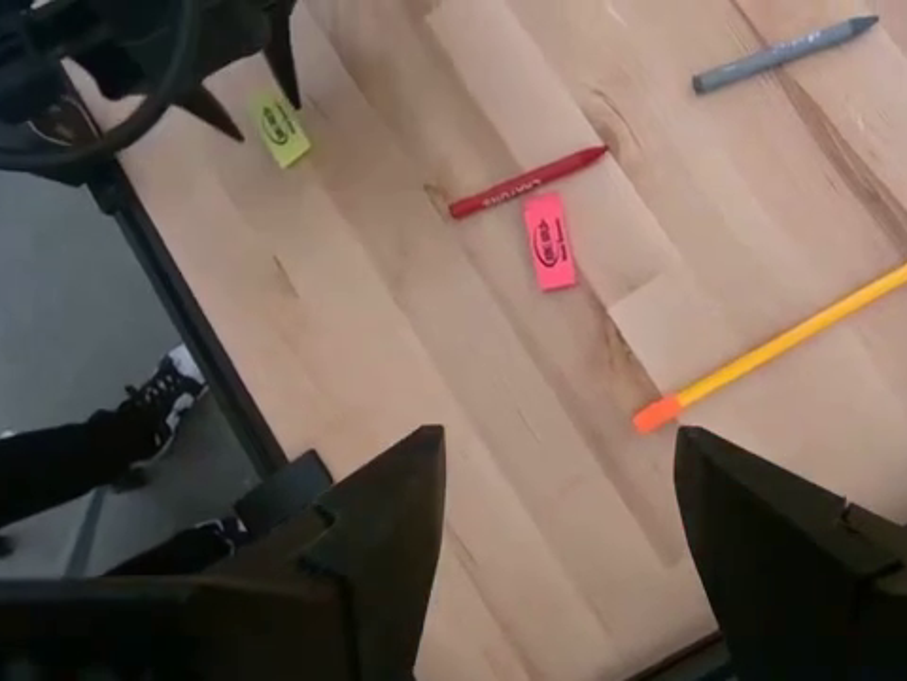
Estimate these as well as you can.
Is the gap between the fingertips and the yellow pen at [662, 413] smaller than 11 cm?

No

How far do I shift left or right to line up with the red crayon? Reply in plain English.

The lateral shift required before the jaws line up with the red crayon is 2.7 cm to the right.

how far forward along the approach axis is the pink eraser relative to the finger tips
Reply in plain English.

To be level with the pink eraser, the gripper must still advance 22.6 cm.

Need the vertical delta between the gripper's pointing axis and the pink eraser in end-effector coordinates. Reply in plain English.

The TCP, moving up or down in the tool frame to center on the pink eraser, needs to go 1.1 cm up.

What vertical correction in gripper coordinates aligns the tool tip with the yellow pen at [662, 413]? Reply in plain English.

The up/down offset of the yellow pen at [662, 413] from the tool axis, in the tool frame, is 8.2 cm down.

